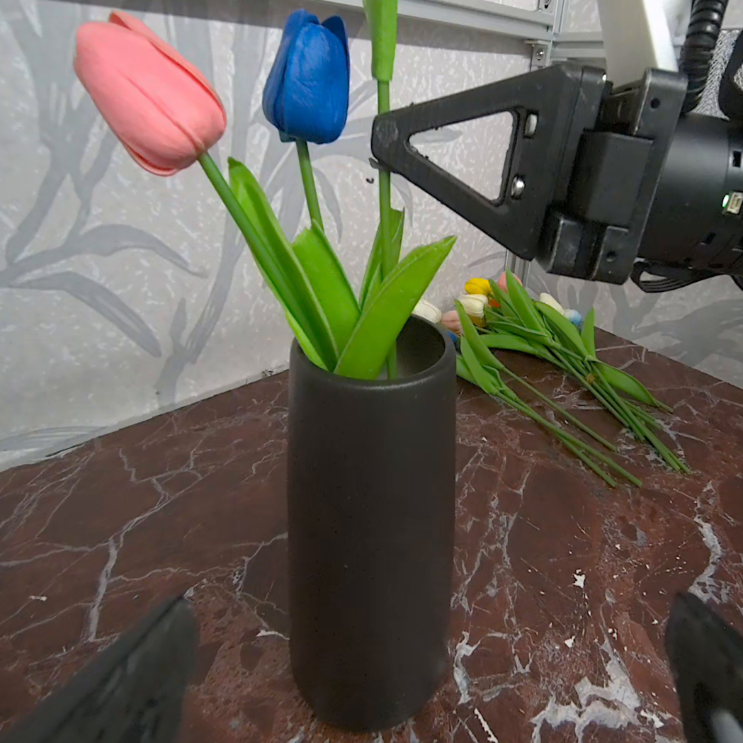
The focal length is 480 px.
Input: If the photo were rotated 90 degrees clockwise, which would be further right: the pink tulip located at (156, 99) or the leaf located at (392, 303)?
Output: the pink tulip
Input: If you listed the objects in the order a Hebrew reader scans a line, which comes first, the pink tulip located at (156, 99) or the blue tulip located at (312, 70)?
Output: the blue tulip
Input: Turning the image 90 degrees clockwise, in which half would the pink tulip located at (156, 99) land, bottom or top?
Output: top
